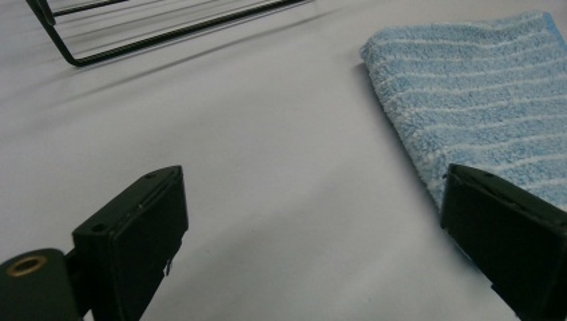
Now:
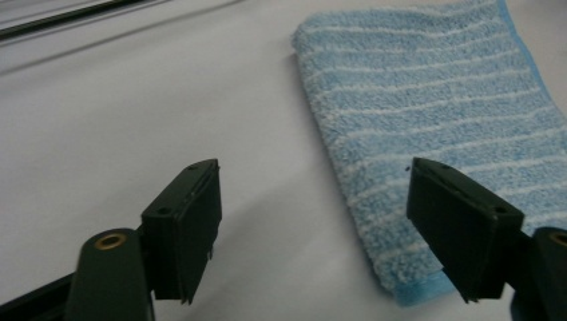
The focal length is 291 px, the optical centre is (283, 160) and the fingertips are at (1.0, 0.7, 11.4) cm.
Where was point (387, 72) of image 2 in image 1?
[449, 78]
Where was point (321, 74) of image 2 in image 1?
[394, 78]
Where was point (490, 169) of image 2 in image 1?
[557, 158]
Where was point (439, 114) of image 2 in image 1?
[501, 112]
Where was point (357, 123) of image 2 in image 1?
[432, 119]
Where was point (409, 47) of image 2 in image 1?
[466, 56]
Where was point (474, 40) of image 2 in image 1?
[524, 50]
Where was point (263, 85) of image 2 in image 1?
[337, 90]
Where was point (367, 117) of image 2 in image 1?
[438, 114]
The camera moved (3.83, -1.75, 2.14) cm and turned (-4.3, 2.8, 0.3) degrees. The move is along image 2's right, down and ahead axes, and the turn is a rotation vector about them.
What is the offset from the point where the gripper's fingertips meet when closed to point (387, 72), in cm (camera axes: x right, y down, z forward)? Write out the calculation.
Match in image 1: (449, 78)
Lens distortion: small
With the camera's turn undone = (449, 78) rotated by (4.3, -2.8, -0.3) degrees = (434, 56)
Parallax in x = 434 − 387 = 47 px
Pixels from centre = 434 − 283 = 151 px
Depth = (focal length × move right − pixels from centre × move ahead) / parallax = (291 × 3.83 − 151 × 2.14) / 47 = (1114.53 − 323.14) / 47 = 791.39 / 47 = 16.8 cm
Right of the camera = (x − centre x) × depth / focal length = (387 − 283) × 16.8 / 291 = 6.0 cm
Down from the camera = (y − centre y) × depth / focal length = (72 − 160) × 16.8 / 291 = -5.1 cm
Offset = (right, down, depth) − fingertips = (6.0, -5.1, 16.8) − (1.0, 0.7, 11.4) = (5.0, -5.8, 5.4) cm
Between the fingers? no
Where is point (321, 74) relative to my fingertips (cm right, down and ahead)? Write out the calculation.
Match in image 1: (394, 78)
Lens distortion: small
With the camera's turn undone = (394, 78) rotated by (4.3, -2.8, -0.3) degrees = (380, 55)
Parallax in x = 380 − 321 = 59 px
Pixels from centre = 380 − 283 = 97 px
Depth = (focal length × move right − pixels from centre × move ahead) / parallax = (291 × 3.83 − 97 × 2.14) / 59 = (1114.53 − 207.58) / 59 = 906.95 / 59 = 15.4 cm
Right of the camera = (x − centre x) × depth / focal length = (321 − 283) × 15.4 / 291 = 2.0 cm
Down from the camera = (y − centre y) × depth / focal length = (74 − 160) × 15.4 / 291 = -4.6 cm
Offset = (right, down, depth) − fingertips = (2.0, -4.6, 15.4) − (1.0, 0.7, 11.4) = (1.0, -5.3, 4.0) cm
Between the fingers? no
